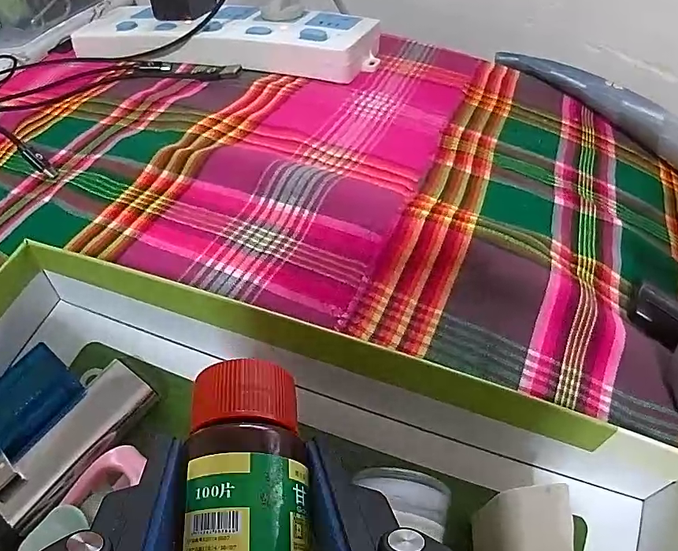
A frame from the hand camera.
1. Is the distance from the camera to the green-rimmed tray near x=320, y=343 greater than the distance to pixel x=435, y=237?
No
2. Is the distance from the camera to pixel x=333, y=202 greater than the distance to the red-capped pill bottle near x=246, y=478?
Yes
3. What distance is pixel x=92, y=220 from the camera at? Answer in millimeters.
207
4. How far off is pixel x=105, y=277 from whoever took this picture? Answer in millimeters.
147
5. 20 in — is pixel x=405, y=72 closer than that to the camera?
Yes
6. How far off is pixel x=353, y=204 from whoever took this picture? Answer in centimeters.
21.1
